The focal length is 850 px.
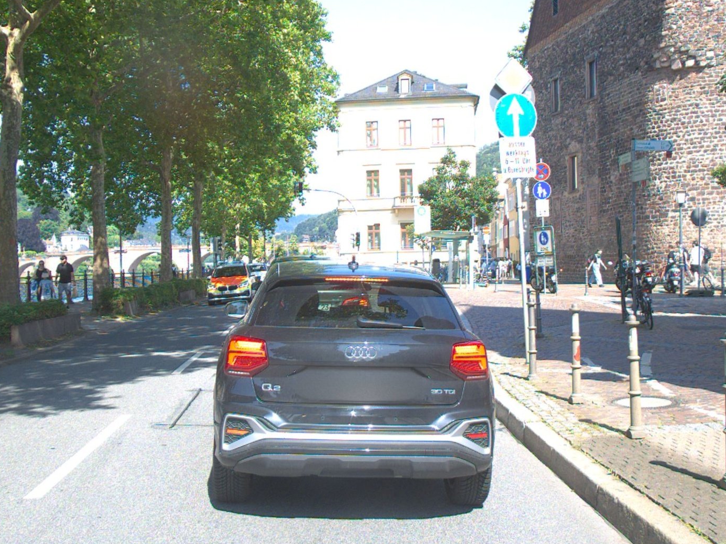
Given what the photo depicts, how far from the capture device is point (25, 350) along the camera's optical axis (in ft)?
53.4

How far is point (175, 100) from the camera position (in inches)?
1386

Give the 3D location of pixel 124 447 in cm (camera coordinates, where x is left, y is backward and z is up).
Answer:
(198, -700, -139)

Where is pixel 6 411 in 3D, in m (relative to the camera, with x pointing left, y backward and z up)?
(3.89, -9.14, -1.45)

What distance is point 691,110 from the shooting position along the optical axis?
130ft

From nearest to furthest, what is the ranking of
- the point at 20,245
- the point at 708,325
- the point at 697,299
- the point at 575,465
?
the point at 575,465, the point at 708,325, the point at 20,245, the point at 697,299

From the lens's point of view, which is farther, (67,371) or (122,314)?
(122,314)

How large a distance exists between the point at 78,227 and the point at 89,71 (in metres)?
19.7

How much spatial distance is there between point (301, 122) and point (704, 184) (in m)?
18.6

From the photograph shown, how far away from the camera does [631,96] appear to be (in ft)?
139

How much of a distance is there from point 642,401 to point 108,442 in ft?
16.1

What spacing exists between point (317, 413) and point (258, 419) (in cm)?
34

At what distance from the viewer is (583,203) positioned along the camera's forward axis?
47.9 m

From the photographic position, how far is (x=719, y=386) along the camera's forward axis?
866 cm

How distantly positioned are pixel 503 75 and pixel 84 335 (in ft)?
40.9

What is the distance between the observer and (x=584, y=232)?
48.0 m

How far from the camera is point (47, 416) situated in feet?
28.6

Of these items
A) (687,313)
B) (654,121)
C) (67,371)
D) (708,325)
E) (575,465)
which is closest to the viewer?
(575,465)

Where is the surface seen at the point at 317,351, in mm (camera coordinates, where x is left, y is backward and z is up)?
(257, -4788, -429)

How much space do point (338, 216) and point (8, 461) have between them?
63071 mm

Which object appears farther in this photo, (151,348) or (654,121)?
(654,121)

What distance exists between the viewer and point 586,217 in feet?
156

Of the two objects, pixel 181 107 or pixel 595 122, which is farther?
pixel 595 122
